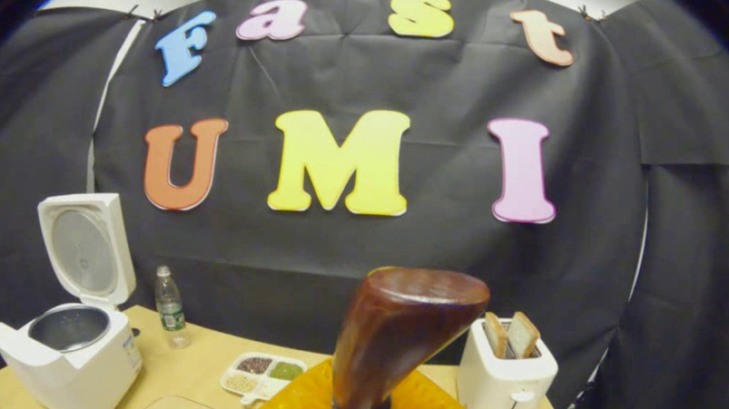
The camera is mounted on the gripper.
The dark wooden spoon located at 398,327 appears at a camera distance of 7cm.
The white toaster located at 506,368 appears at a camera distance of 32cm.
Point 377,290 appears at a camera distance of 7cm.
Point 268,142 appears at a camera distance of 73cm.
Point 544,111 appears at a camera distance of 66cm.
